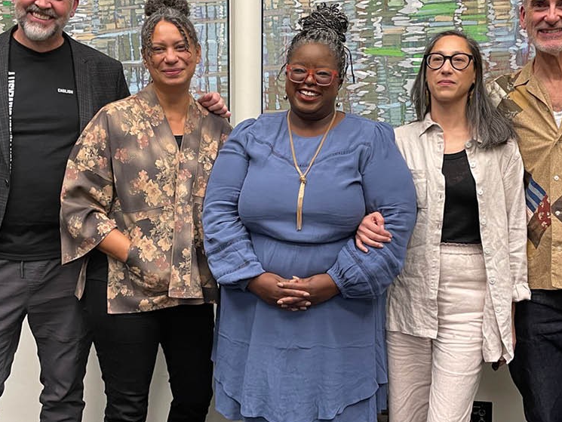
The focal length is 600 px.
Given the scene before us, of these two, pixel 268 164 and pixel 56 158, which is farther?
pixel 56 158

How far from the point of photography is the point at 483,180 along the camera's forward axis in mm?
1658

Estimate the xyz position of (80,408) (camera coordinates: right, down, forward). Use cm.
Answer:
(-68, 67, 214)

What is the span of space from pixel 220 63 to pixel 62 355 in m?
1.20

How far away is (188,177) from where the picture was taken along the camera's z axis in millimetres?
1846

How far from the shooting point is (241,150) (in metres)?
1.72

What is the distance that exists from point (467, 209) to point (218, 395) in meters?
0.88

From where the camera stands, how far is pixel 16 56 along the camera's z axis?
203cm

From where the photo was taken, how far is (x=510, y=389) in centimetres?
223

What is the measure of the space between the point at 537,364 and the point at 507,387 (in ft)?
1.79

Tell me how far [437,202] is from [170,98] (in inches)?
34.6

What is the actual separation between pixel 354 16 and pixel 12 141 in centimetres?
126

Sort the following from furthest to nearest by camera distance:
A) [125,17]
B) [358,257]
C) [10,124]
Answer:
[125,17], [10,124], [358,257]

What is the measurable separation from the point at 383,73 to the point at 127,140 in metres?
0.98

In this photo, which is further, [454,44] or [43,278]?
[43,278]

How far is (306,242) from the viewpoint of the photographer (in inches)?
63.7

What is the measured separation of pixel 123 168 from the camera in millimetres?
1832

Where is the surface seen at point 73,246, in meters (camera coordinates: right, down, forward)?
(-0.61, 0.10, 1.87)

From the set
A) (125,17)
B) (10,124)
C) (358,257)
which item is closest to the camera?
(358,257)

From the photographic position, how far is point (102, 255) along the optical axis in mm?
1927

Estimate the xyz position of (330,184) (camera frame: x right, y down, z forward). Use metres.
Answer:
(0.13, -0.07, 1.60)

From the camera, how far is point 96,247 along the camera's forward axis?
1.88 metres

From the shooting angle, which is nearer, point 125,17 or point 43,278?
point 43,278
